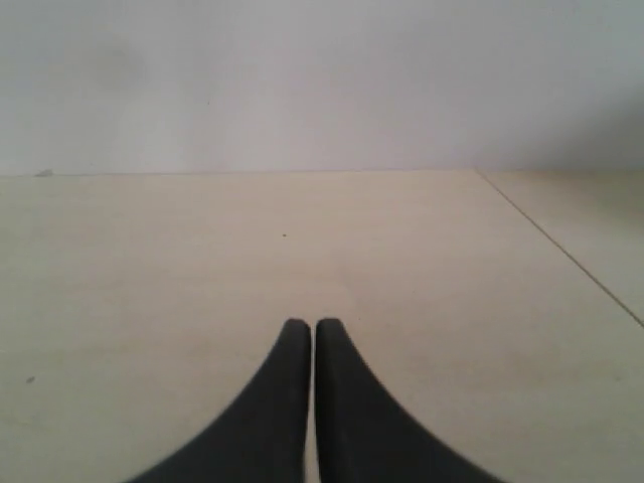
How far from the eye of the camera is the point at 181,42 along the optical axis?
0.575 metres

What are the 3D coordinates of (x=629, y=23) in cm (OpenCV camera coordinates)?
(39.8, -25.4, 64.5)

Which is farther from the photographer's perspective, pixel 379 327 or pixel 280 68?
pixel 280 68

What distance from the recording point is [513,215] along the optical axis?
2.005 ft

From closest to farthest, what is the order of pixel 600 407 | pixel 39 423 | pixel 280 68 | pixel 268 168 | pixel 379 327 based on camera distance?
1. pixel 39 423
2. pixel 600 407
3. pixel 379 327
4. pixel 280 68
5. pixel 268 168

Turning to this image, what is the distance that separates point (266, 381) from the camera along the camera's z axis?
0.086 meters

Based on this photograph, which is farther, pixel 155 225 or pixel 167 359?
pixel 155 225

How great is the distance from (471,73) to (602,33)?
175 mm

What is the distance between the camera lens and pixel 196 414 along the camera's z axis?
333mm

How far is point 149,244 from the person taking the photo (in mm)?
513

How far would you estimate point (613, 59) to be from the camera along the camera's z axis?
2.197 ft

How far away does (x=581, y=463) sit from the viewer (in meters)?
0.316

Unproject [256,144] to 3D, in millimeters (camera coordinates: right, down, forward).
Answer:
(-86, -101, 659)

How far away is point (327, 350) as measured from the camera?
0.321ft

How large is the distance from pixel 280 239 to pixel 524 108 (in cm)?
40.2

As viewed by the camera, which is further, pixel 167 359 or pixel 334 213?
pixel 334 213

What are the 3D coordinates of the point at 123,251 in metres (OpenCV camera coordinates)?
(-0.198, 0.031, 0.499)

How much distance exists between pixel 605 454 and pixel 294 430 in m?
0.337

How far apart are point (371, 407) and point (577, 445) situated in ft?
1.046

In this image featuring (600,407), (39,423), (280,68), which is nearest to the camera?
(39,423)

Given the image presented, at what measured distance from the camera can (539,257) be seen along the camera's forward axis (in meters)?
0.532

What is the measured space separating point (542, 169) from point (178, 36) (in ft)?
1.788

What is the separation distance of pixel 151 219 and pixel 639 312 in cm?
49.8
